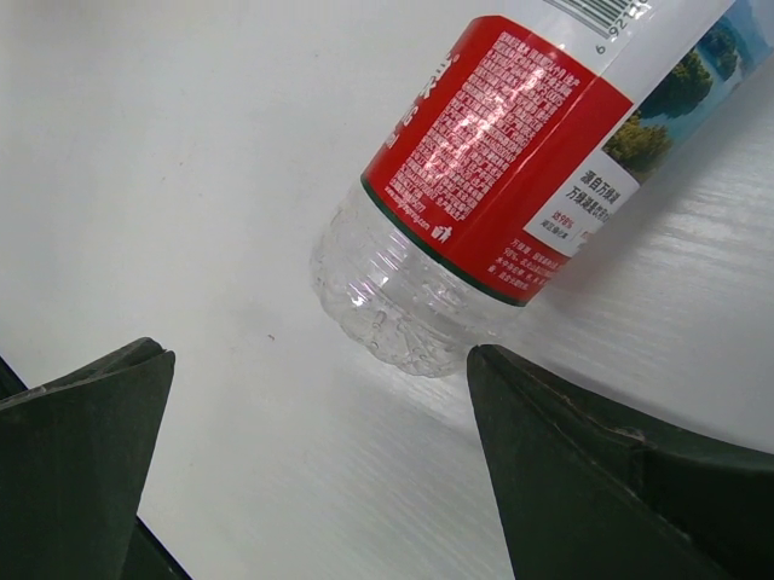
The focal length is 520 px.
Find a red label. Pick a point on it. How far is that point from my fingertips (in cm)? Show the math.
Where the fingertips would meet: pixel (317, 352), depth ≈ 14.9 cm
Red label: pixel (513, 114), depth ≈ 11.9 cm
Forward = object depth - fingertip depth = 11.9 - 14.9 = -3.0 cm
Right of the fingertips ≈ 4.5 cm
Down from the fingertips ≈ -5.8 cm
Distance = √(forward² + right² + down²) = √((-3.0)² + 4.5² + (-5.8)²) = 7.9 cm
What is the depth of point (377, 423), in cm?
21.1
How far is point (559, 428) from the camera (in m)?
0.093
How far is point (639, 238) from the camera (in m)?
0.157
